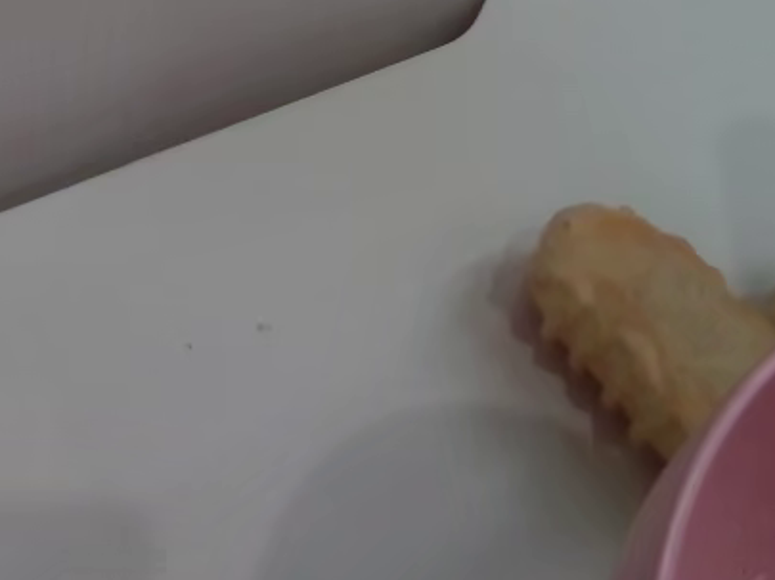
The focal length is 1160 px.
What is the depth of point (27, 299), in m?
0.368
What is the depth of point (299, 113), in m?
0.442
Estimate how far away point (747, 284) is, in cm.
41.6
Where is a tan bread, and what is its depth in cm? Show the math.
Pixel: (643, 314)
Endpoints: (581, 369), (694, 252)
Size in the image = sqrt((694 - 581)**2 + (369 - 252)**2) = 163 px
Physical size ~ 5.2 cm
Distance = focal length * physical size / size in the image = 1160 * 5.2 / 163 = 37.0 cm
